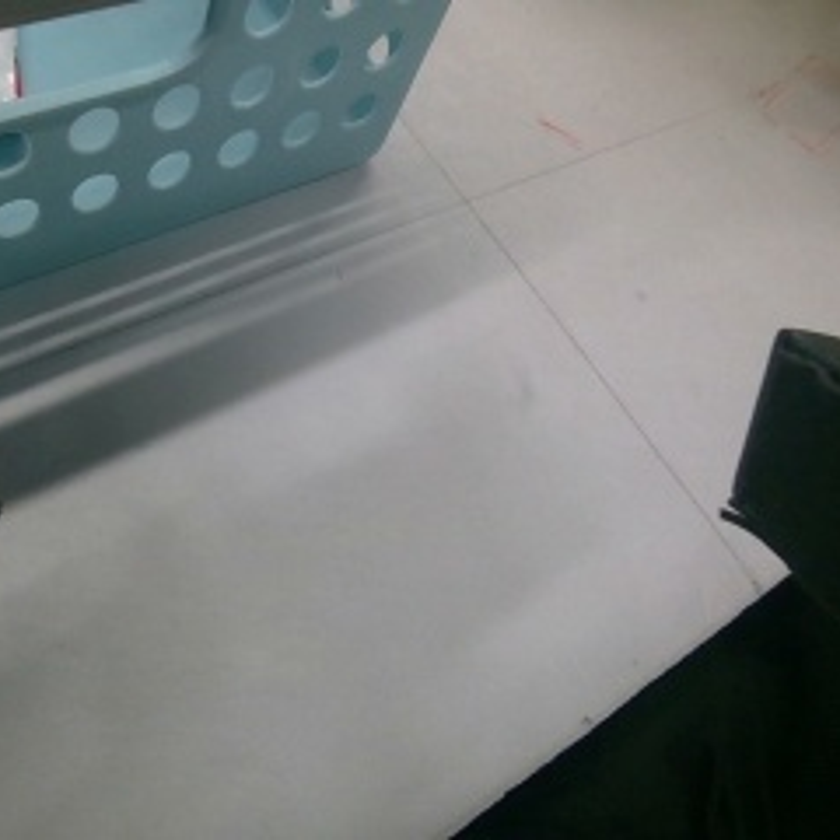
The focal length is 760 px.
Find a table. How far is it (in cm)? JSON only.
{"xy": [306, 579], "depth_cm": 13.8}
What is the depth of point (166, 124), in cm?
13.5
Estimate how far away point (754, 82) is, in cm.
23.5
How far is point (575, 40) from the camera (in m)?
0.22
